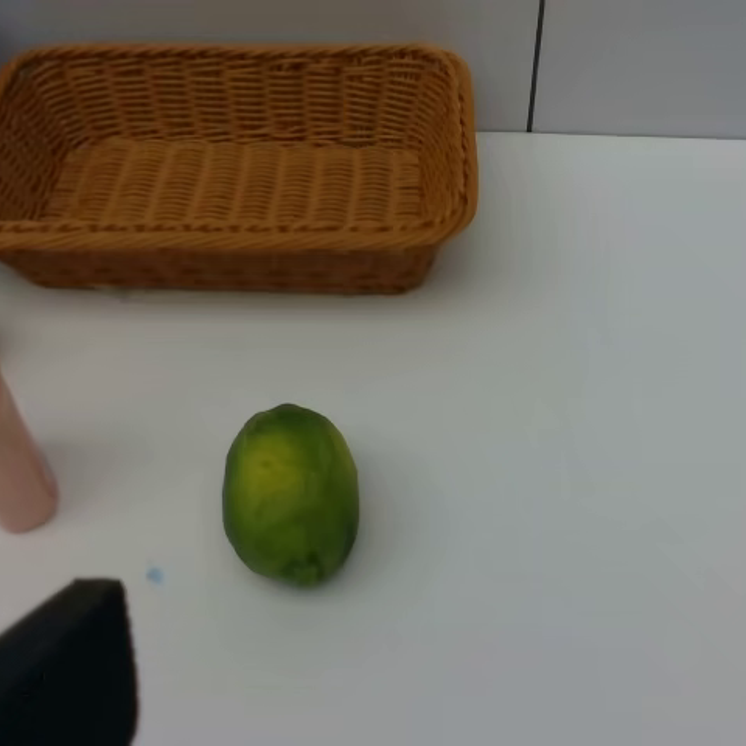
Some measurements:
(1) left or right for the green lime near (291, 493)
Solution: From what I can see, left.
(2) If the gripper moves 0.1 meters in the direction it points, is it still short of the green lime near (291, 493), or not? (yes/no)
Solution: Yes.
